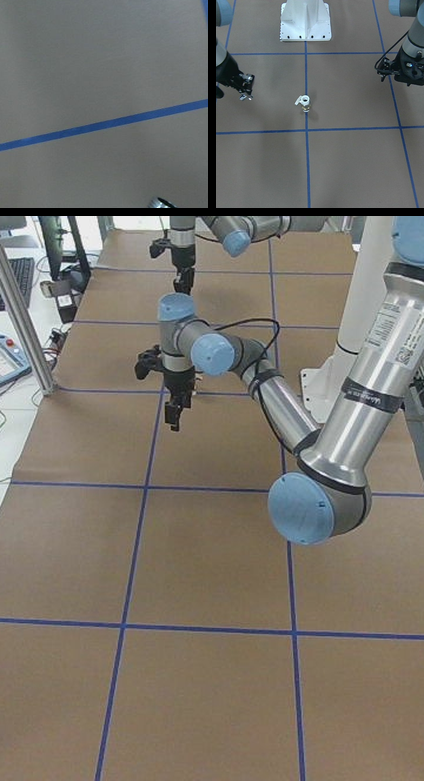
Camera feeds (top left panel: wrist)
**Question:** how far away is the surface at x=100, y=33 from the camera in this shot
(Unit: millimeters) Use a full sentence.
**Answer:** The depth of the surface at x=100, y=33 is 353 millimeters.

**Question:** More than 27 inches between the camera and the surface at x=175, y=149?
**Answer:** No.

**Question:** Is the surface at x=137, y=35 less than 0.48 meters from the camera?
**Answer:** Yes.

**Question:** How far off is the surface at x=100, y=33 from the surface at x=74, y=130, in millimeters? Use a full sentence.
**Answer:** Between the surface at x=74, y=130 and the surface at x=100, y=33, the distance is 131 millimeters.

